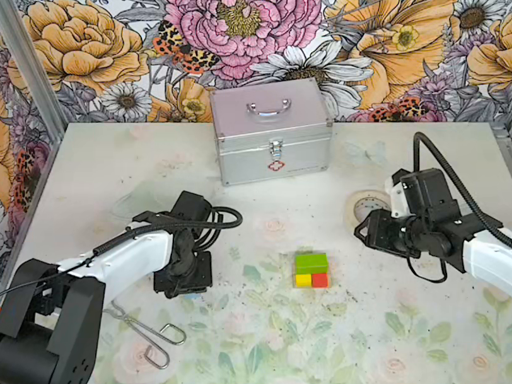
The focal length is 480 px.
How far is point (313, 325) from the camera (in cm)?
90.5
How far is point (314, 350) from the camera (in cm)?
87.3
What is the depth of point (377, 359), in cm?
87.0
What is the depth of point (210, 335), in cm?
89.0
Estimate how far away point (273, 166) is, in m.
1.09
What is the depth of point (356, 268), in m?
0.98
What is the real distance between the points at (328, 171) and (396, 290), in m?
0.33
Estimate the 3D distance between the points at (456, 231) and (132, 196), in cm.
72.3
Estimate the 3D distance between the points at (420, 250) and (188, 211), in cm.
37.3
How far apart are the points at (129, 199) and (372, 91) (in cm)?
64.0
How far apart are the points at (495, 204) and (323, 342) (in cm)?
52.4
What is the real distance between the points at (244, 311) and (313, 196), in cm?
31.5
